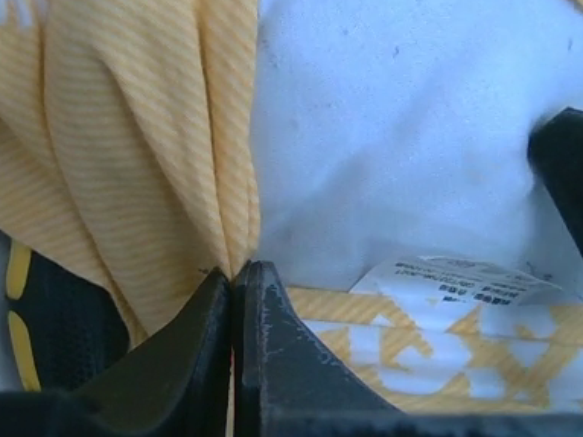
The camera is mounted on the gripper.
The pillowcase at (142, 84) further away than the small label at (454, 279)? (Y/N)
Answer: N.
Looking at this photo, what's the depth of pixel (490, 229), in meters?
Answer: Roughly 0.143 m from the viewpoint.
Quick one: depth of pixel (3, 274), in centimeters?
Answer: I'd estimate 17.6 cm.
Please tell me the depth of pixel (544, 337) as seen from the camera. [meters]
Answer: About 0.162 m.
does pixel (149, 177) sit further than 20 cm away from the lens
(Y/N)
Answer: N.
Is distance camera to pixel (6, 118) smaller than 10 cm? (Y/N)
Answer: N.
